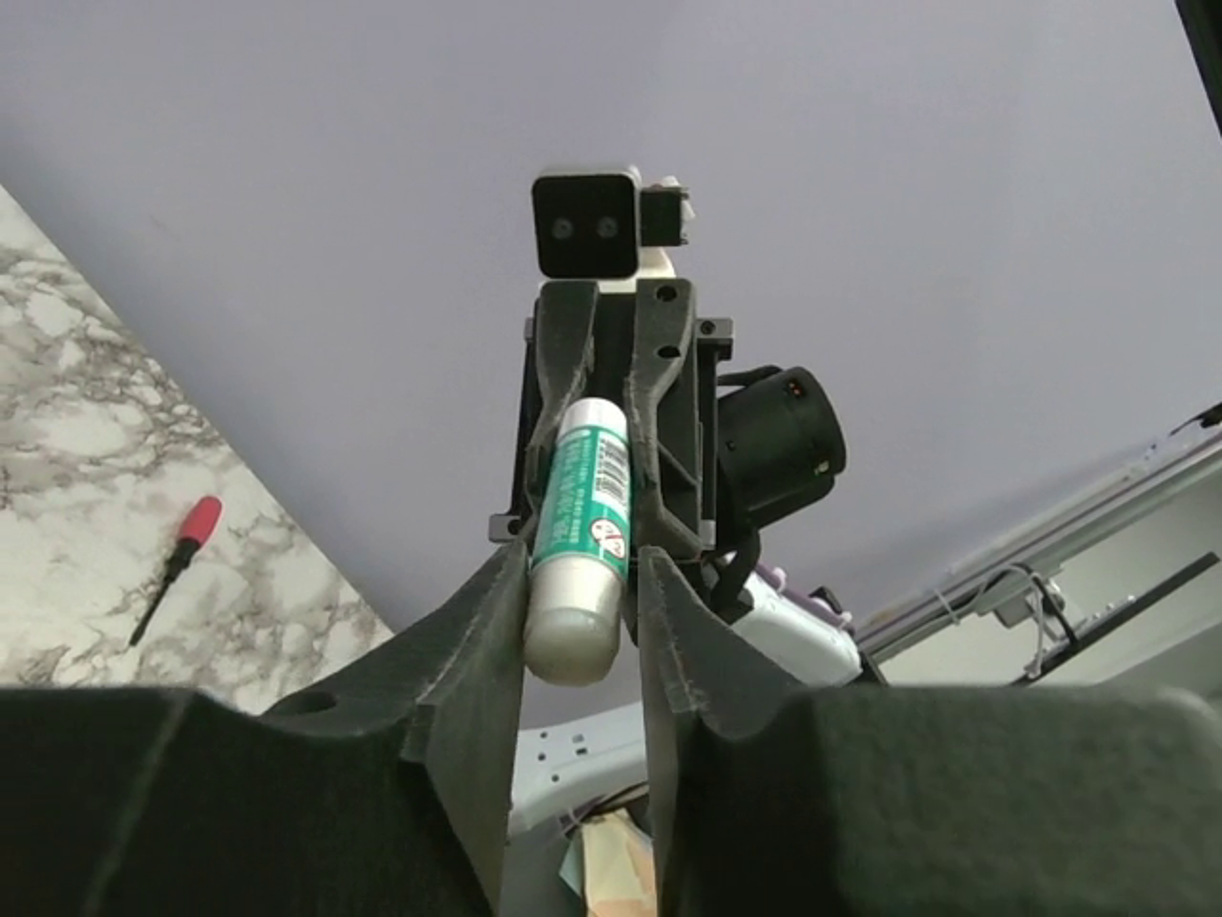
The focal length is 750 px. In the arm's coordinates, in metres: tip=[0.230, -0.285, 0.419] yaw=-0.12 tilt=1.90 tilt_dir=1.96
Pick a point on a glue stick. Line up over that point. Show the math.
Glue stick: pixel (583, 478)
Where the gripper would land: (583, 562)
Offset right in the picture ≈ -0.010 m
Offset up in the picture ≈ 0.017 m
Picture right, in the arm's axes = (cos(yaw), sin(yaw)) = (cos(-0.12), sin(-0.12)) = (0.993, -0.120)
Picture up, in the arm's axes = (-sin(yaw), cos(yaw)) = (0.120, 0.993)
Move = offset right · picture right + offset up · picture up = -0.010 · (0.993, -0.120) + 0.017 · (0.120, 0.993) = (-0.008, 0.018) m
New position = tip + move = (0.230, -0.285) + (-0.008, 0.018) = (0.222, -0.267) m
Distance to move = √((-0.008)² + 0.018²) = 0.01970 m
Lined up to begin with (within 0.02 m)? 0.01970 < 0.02, so yes
